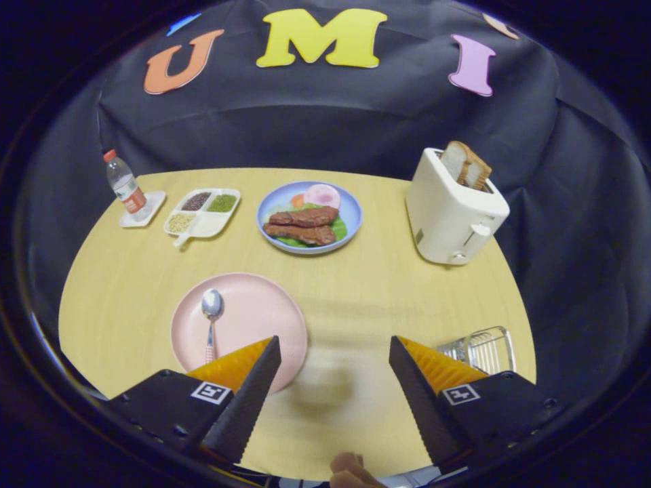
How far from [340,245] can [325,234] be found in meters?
0.034

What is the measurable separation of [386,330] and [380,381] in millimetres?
93

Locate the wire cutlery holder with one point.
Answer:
(480, 347)

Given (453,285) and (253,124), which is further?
(253,124)

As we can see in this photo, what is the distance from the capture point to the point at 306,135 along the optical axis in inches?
23.18

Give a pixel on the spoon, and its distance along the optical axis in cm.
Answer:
(211, 318), 27.9 cm

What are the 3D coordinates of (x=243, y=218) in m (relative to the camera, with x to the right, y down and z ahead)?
(-0.174, -0.062, 0.441)

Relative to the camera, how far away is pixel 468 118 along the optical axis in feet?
1.588

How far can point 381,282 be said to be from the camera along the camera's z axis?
0.357 m

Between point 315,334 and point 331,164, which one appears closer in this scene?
point 315,334

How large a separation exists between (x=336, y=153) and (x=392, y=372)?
2.197ft

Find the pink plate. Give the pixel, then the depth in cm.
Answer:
(256, 312), 29.9 cm

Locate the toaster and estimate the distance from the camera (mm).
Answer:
(453, 213), 290 mm

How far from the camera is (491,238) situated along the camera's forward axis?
0.456m

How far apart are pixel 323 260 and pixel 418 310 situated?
191 mm

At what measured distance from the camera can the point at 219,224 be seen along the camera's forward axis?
0.405 meters

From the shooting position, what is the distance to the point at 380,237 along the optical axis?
0.433m

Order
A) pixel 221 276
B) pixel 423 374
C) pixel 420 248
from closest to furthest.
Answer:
1. pixel 423 374
2. pixel 221 276
3. pixel 420 248

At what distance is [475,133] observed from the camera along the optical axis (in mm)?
523

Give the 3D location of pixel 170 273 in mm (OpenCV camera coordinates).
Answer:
(-297, 61, 335)

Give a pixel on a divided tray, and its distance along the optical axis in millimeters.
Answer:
(203, 212), 419 millimeters

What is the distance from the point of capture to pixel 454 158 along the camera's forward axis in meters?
0.332

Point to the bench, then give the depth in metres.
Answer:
(338, 285), 0.352 metres
